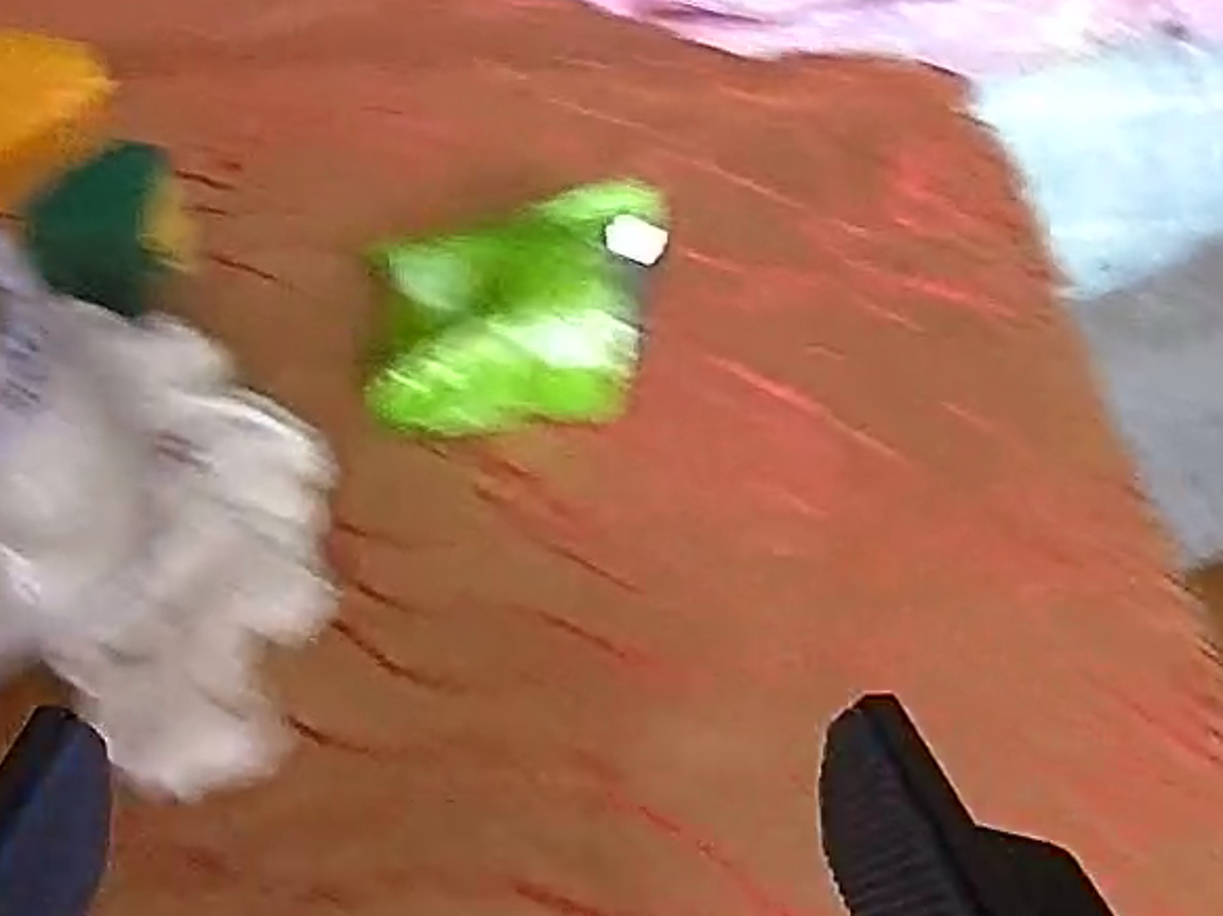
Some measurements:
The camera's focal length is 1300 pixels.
**Question:** Give your best guess for how wide the green snack wrapper at (518, 319) is. A rough figure will do.
**Answer:** 5cm

**Question:** Tell me how far into the scene the green snack wrapper at (518, 319) sits, measured from the camera. A rough figure will do.
**Answer:** 25cm

